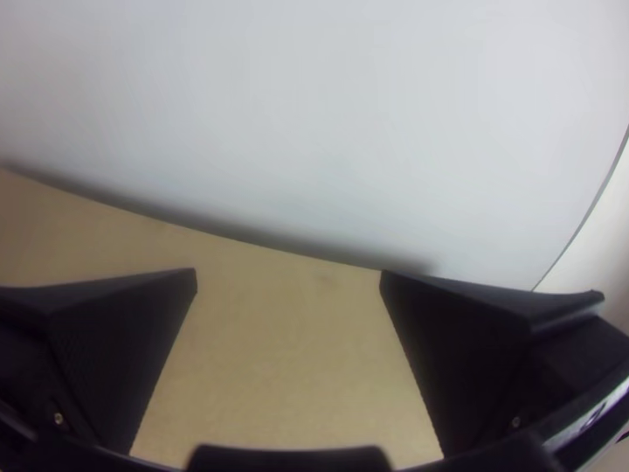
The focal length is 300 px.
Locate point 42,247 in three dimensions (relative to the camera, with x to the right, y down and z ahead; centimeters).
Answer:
(-46.9, 3.9, 36.3)

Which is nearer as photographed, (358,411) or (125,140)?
(358,411)

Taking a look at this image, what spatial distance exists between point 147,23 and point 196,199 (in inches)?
13.99

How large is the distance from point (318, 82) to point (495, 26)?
0.980 feet

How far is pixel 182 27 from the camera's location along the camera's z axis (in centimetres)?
34.5

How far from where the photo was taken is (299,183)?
52.2 cm

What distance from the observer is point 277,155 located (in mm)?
488

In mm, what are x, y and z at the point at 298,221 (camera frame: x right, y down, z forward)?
(-31, -28, 579)

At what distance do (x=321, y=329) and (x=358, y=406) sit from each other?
11.8 centimetres

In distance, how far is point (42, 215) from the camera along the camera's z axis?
410mm

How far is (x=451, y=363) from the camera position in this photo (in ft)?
0.227

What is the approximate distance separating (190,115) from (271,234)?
11.11 inches

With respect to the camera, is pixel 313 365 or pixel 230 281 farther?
pixel 230 281

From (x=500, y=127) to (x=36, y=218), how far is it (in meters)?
0.875

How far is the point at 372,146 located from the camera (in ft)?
1.517

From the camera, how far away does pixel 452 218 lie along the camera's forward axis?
0.544m

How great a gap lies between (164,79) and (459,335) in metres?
0.524

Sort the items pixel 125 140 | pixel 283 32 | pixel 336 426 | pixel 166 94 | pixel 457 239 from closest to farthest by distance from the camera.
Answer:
pixel 336 426 < pixel 283 32 < pixel 166 94 < pixel 125 140 < pixel 457 239

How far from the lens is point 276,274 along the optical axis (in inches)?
17.77

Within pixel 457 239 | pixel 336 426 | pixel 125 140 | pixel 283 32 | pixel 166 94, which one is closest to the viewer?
pixel 336 426

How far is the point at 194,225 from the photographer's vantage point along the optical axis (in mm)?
617

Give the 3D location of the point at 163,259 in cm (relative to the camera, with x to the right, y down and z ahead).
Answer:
(-23.2, 4.1, 42.5)

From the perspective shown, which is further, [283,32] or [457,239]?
[457,239]
